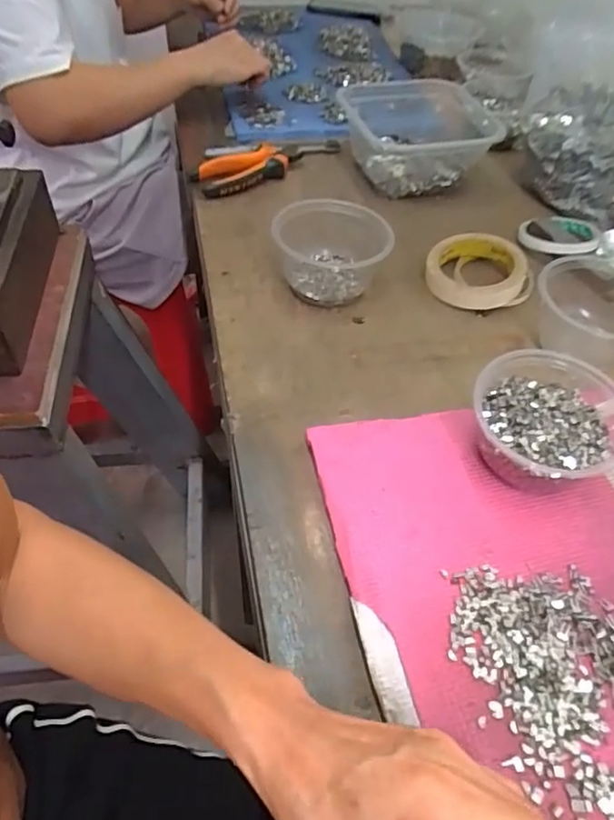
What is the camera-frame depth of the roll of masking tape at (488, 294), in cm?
60.4
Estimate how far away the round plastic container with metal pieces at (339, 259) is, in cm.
57.7
